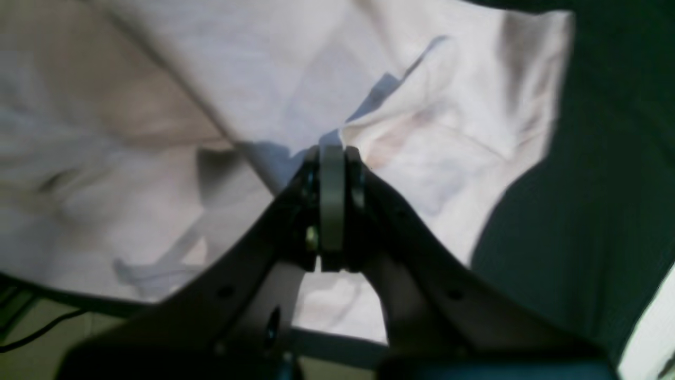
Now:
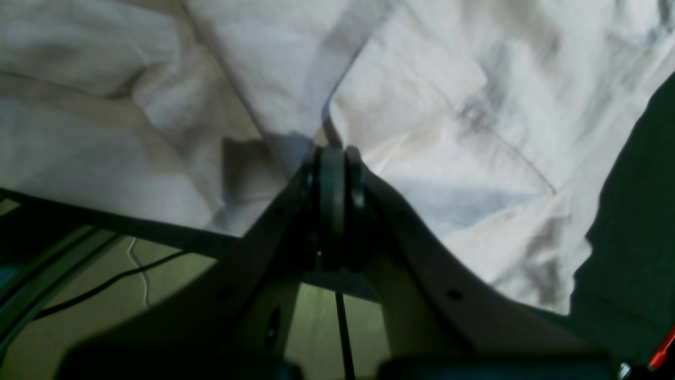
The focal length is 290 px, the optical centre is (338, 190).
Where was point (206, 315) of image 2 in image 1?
on the gripper
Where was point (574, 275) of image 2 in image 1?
hidden
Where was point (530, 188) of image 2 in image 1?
hidden
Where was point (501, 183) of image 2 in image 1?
hidden
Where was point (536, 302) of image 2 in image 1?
hidden
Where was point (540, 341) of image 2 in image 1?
on the gripper
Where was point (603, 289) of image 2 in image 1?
hidden
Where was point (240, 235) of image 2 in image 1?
[157, 305]
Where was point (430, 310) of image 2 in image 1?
on the gripper
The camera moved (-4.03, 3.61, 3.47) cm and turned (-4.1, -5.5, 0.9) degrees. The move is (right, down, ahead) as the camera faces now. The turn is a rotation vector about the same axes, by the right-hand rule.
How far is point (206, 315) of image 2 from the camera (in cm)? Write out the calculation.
Same point in image 1: it moves with the camera, so can't triangulate
Estimated depth ~ 5.1 cm
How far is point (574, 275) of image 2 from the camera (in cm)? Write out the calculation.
Same point in image 1: hidden, so can't triangulate
Estimated depth ~ 21.1 cm
